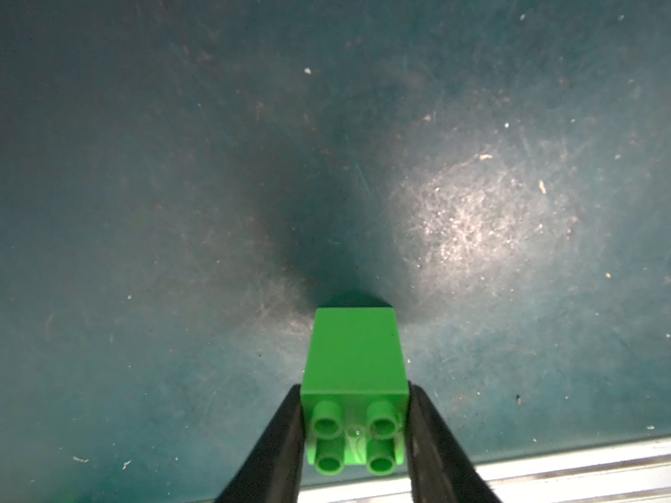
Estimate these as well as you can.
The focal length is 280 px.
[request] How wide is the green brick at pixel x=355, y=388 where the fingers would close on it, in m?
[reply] 0.031 meters.
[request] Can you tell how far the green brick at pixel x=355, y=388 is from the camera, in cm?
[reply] 8.2 centimeters.
